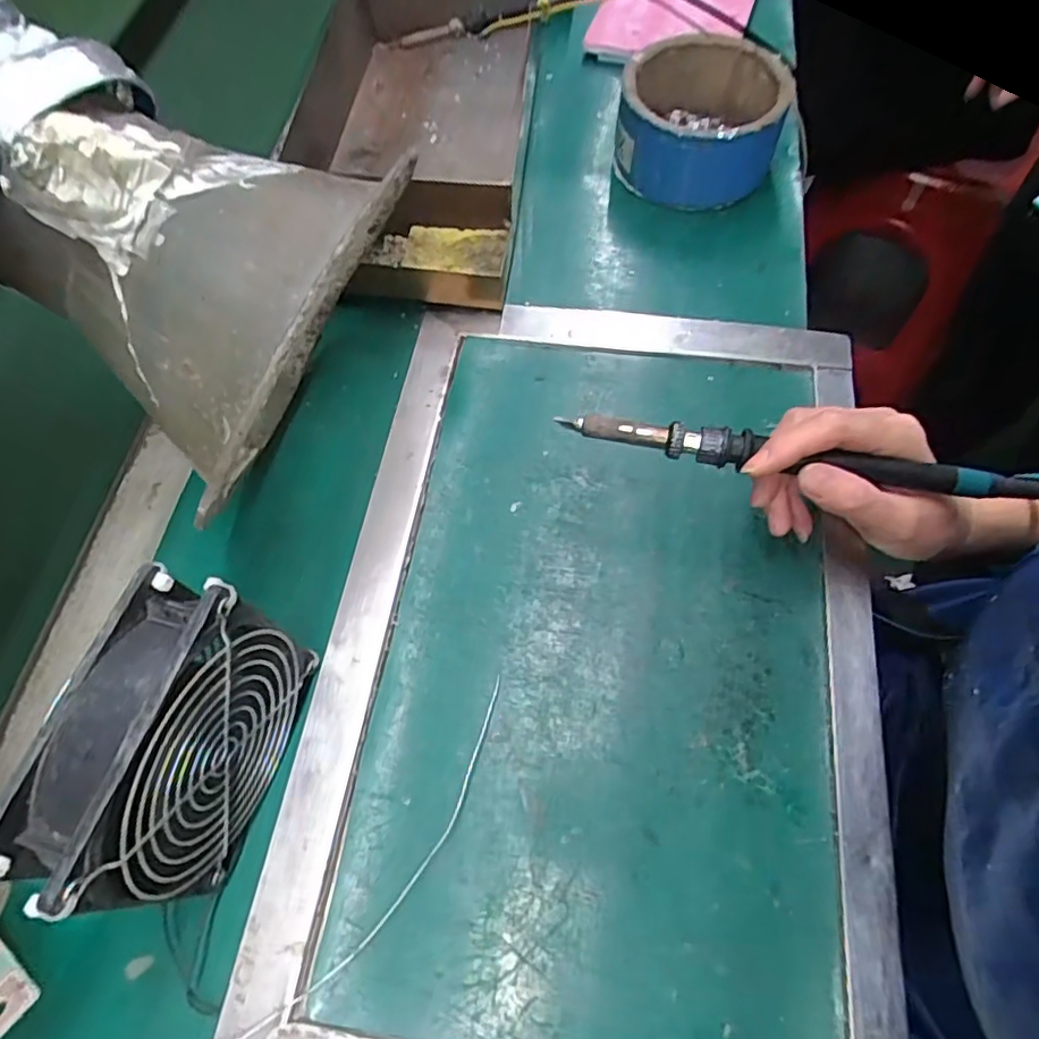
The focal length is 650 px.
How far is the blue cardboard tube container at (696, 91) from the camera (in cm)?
49.6
